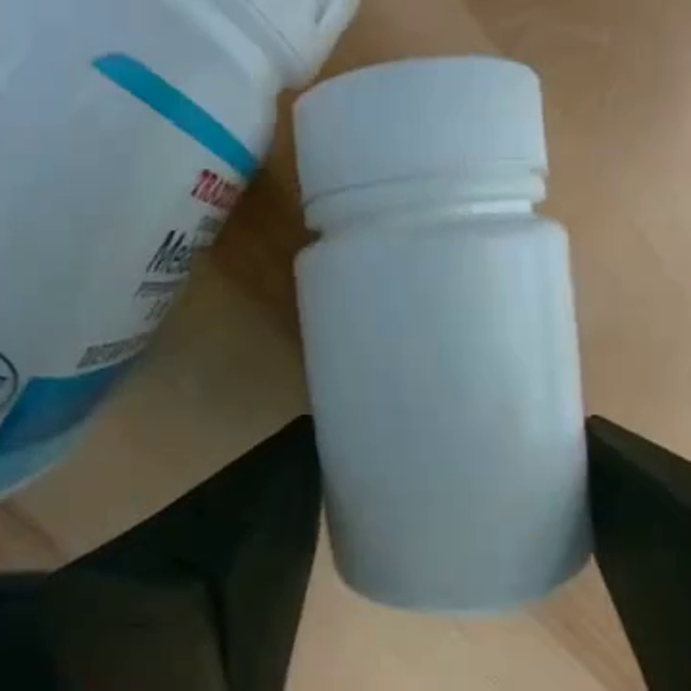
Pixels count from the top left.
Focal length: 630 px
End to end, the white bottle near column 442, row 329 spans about 74 mm.
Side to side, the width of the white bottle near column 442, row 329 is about 40 mm.
